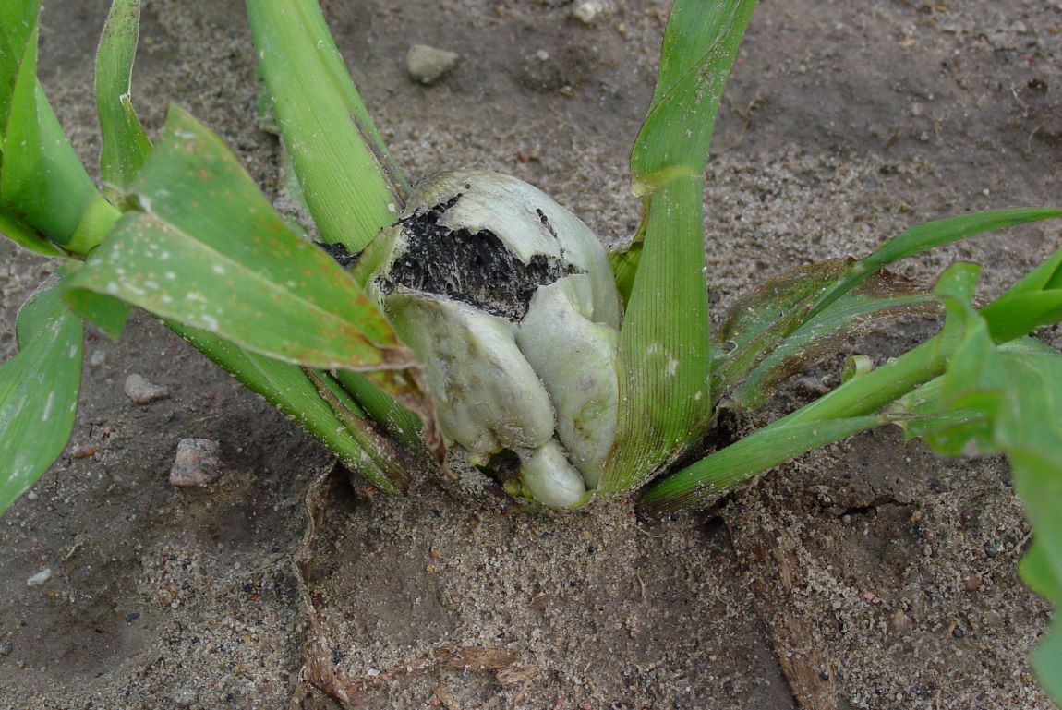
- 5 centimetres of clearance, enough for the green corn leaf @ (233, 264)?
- yes
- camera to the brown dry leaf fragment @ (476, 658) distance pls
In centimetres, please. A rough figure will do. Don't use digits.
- thirty-nine centimetres
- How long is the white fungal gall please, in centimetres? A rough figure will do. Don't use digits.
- ten centimetres
